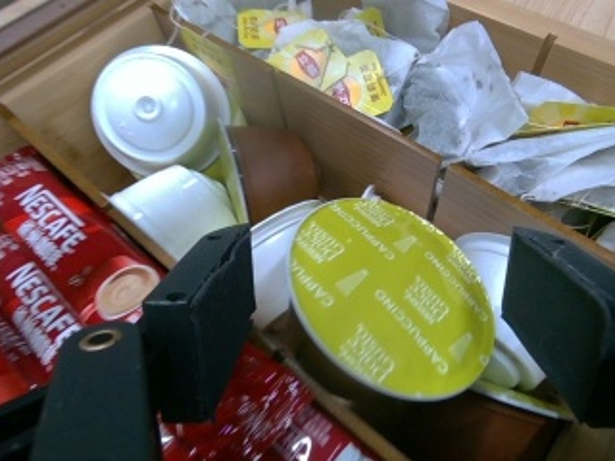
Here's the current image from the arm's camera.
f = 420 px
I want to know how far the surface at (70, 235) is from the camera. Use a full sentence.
From the look of it, the surface at (70, 235) is 12.2 cm from the camera.

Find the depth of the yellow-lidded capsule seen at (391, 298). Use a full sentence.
The scene depth at the yellow-lidded capsule seen at (391, 298) is 8.8 cm.

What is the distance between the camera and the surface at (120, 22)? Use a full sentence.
The distance from the camera to the surface at (120, 22) is 17.0 cm.

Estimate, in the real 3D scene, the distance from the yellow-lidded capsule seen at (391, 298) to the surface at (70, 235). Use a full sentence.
In the real scene, the yellow-lidded capsule seen at (391, 298) and the surface at (70, 235) are separated by 9.2 cm, point to point.

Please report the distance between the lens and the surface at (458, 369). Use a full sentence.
The surface at (458, 369) lies at roughly 8.0 cm from the camera.

